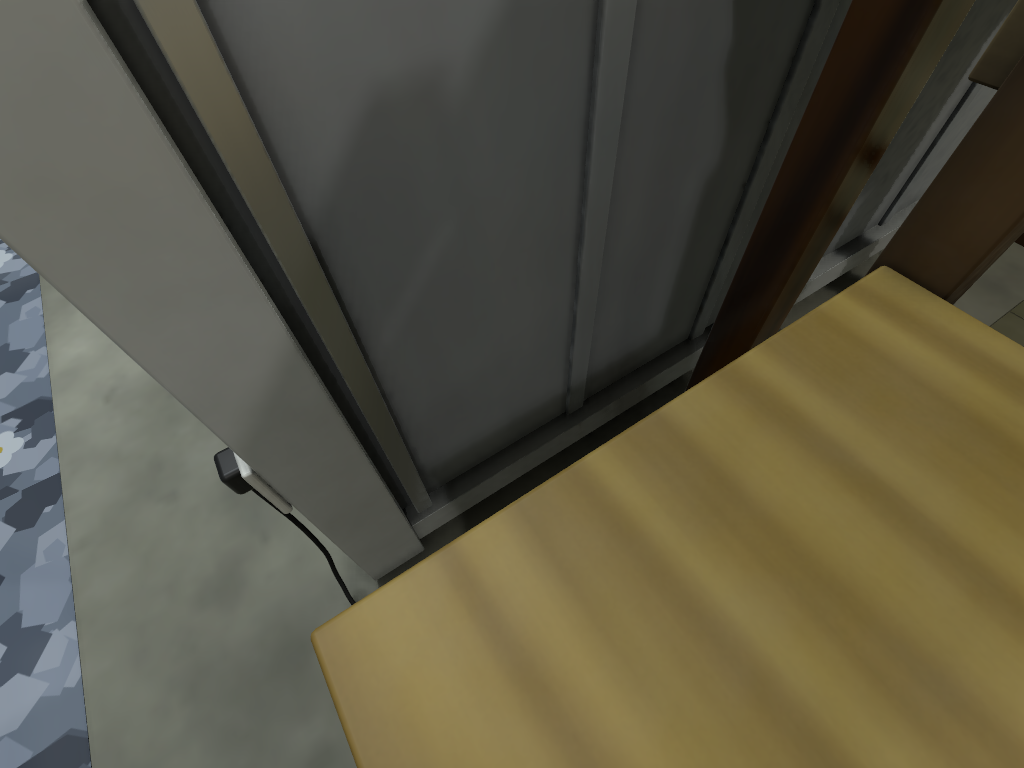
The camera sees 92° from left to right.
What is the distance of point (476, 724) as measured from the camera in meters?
0.159

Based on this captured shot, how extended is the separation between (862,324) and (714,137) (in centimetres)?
32.2

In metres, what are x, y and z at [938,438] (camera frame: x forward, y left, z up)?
(0.210, -0.183, -0.023)

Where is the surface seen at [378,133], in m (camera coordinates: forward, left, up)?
(0.302, 0.082, 0.154)

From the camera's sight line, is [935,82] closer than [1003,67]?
No

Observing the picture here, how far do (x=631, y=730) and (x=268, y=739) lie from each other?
630 mm

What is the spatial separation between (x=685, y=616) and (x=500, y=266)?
1.102 ft

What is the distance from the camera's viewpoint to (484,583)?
0.185 meters

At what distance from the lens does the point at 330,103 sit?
0.276 metres

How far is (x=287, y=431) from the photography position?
386mm

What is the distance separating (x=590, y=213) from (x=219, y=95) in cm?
30.4

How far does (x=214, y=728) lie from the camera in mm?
599

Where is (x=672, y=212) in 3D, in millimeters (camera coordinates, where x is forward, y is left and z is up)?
(536, -175, 188)

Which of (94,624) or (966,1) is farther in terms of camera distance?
(94,624)

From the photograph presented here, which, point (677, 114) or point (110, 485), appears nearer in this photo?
point (677, 114)

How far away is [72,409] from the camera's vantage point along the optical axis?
88.7 centimetres

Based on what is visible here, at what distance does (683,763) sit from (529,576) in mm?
73

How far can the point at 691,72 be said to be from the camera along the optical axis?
411 mm

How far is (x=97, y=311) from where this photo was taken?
25.0 cm

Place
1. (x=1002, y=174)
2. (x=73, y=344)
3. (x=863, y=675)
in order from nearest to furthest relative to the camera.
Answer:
1. (x=863, y=675)
2. (x=1002, y=174)
3. (x=73, y=344)

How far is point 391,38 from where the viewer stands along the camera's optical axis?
27.0 cm

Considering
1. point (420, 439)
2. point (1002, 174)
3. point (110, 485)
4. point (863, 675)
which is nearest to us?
point (863, 675)

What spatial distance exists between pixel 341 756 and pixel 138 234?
61.4 centimetres
